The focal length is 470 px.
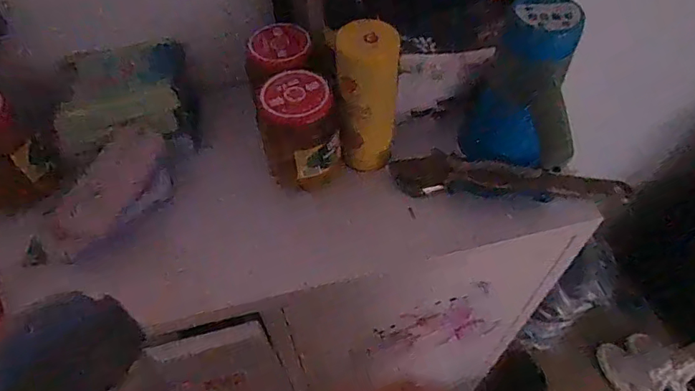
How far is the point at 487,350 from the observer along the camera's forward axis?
99.2 cm

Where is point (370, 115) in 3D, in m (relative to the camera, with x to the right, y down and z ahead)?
(0.026, -0.092, 0.536)

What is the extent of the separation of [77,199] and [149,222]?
0.086m

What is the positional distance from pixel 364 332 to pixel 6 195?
49.0 centimetres

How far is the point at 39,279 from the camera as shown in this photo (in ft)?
1.744

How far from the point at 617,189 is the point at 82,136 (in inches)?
26.07

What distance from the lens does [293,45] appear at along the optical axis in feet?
1.898

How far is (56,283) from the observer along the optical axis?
1.766ft

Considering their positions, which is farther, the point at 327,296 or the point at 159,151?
the point at 327,296

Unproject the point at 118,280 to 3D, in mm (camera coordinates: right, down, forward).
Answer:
(-279, 104, 573)

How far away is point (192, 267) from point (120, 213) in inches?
4.51

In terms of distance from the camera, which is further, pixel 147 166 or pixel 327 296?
pixel 327 296

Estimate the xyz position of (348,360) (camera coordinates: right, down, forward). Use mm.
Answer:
(2, 245, 702)

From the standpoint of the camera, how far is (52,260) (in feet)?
1.787

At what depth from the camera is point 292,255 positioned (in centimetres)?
67.6

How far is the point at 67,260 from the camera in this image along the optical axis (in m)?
0.551

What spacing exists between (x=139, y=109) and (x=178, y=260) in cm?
20.4

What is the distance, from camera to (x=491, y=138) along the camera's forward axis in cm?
59.2

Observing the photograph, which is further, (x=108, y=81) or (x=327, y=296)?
(x=327, y=296)

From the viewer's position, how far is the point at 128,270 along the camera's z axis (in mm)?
583

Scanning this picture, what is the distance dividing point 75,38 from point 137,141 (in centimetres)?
14.6
